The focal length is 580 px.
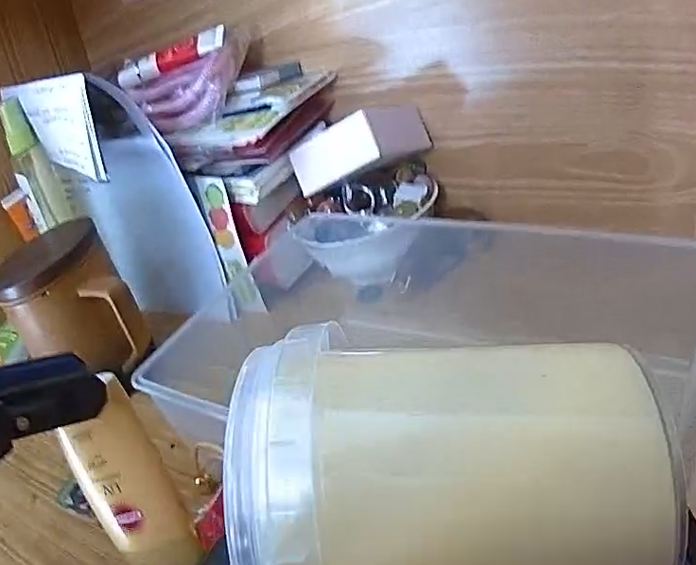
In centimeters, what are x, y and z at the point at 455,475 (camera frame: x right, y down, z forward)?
(1.4, 2.6, 7.6)

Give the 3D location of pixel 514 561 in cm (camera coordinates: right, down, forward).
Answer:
(2.2, 3.9, 7.2)

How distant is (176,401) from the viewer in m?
0.257

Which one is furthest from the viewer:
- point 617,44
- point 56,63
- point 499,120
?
point 56,63

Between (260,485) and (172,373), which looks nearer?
(260,485)

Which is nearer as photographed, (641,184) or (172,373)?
(172,373)

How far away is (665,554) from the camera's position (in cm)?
7.1

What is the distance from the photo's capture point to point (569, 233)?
0.276m

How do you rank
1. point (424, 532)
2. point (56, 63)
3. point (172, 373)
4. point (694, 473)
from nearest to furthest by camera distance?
point (424, 532)
point (694, 473)
point (172, 373)
point (56, 63)

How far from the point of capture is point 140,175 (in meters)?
0.411

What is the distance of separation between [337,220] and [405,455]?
29.6 centimetres

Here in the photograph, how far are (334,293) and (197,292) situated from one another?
0.119 meters

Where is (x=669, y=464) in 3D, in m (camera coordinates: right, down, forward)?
(0.047, 0.027, 0.074)

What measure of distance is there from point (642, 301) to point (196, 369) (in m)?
0.239

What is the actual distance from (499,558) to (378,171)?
1.164ft

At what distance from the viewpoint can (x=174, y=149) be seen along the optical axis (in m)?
0.397

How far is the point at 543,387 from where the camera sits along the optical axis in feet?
0.275

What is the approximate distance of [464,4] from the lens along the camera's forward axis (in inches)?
14.06

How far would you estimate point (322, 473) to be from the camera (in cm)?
7.6

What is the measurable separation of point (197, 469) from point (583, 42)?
35.2 centimetres

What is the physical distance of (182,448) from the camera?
34.0 centimetres

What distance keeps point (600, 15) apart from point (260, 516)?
355 millimetres

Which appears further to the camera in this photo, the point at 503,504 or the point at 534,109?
the point at 534,109
